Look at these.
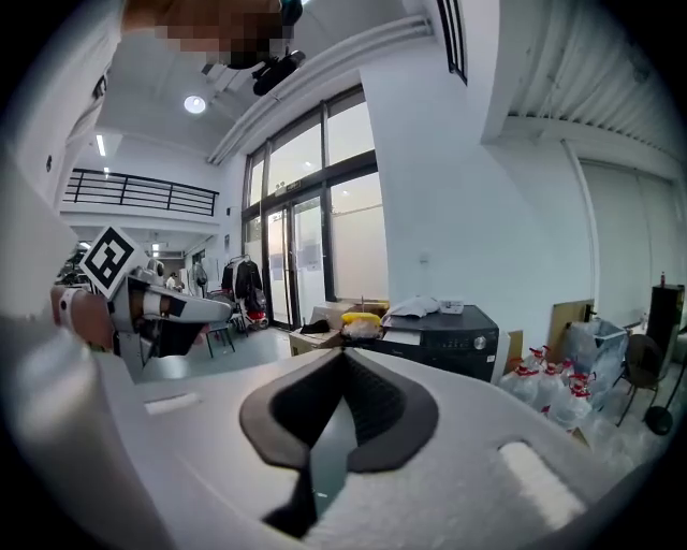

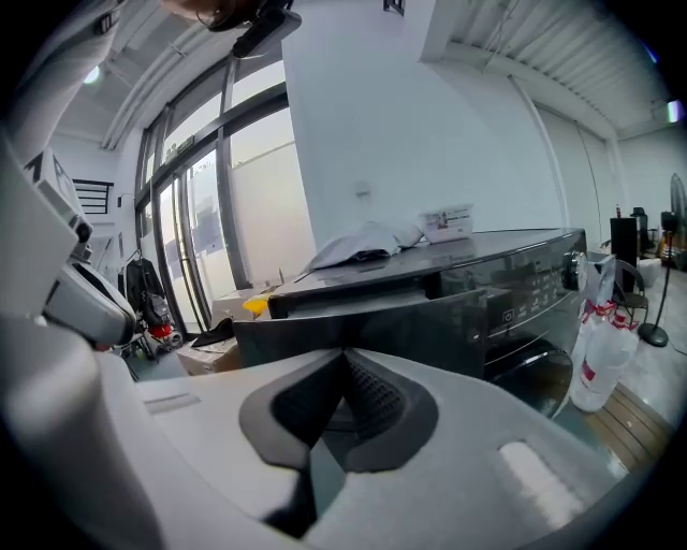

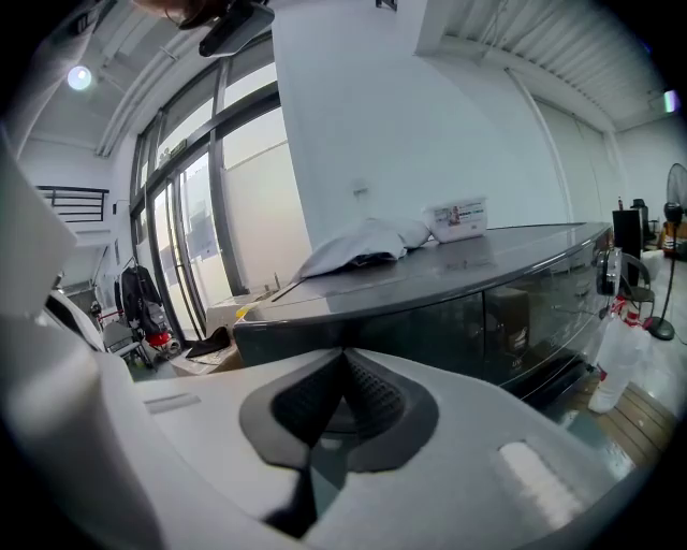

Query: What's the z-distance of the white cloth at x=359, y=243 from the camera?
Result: 0.28 meters.
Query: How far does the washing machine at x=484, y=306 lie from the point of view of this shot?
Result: 0.08 meters.
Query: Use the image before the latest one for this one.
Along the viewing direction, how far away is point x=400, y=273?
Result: 0.16 meters.
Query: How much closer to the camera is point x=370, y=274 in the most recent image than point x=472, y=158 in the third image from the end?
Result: 0.92 meters.
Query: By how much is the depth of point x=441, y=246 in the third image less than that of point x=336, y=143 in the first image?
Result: 1.90 meters.
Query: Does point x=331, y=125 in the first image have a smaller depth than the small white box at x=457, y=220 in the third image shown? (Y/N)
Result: N.
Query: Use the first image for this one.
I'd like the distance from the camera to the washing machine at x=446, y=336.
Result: 0.66 meters.
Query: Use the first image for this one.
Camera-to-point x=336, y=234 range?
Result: 2.31 meters.
